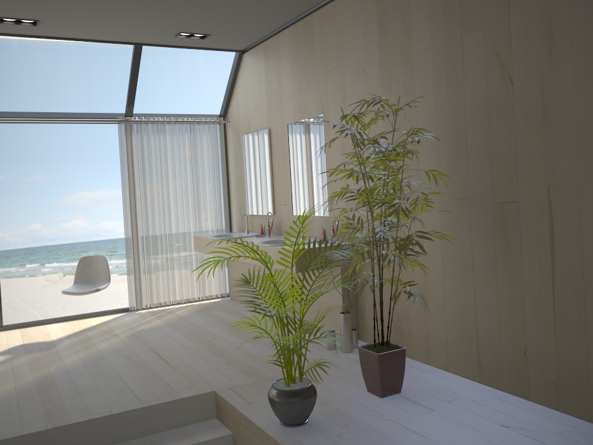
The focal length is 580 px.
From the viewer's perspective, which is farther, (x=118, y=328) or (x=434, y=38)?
(x=118, y=328)

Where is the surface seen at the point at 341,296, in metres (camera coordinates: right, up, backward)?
(0.35, -0.58, -4.56)

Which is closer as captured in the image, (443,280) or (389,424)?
(389,424)

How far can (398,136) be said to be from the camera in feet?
13.1

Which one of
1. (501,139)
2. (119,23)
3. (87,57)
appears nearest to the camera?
(501,139)

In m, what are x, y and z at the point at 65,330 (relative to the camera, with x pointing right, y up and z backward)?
(-2.21, -1.03, -5.61)

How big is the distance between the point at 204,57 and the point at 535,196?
1465 cm

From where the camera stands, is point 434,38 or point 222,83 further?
point 222,83

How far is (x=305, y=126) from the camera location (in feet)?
16.8

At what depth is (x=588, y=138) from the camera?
2725 mm

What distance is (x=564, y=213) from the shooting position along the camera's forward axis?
2.88 meters

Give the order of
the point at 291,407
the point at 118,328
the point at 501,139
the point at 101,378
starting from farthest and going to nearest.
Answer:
the point at 118,328 → the point at 101,378 → the point at 501,139 → the point at 291,407

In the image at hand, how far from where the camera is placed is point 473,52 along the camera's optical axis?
10.9 ft

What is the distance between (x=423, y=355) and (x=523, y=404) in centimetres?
89

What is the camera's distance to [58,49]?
1534 cm

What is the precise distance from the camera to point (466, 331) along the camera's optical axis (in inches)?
140

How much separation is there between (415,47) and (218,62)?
1351 centimetres

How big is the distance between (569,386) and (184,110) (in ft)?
48.3

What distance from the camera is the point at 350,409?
3220 millimetres

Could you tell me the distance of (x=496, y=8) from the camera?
10.3 ft

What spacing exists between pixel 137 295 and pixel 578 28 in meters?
5.01

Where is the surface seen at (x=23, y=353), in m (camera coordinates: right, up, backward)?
(-2.25, -1.08, -4.84)

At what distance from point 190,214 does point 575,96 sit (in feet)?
15.1
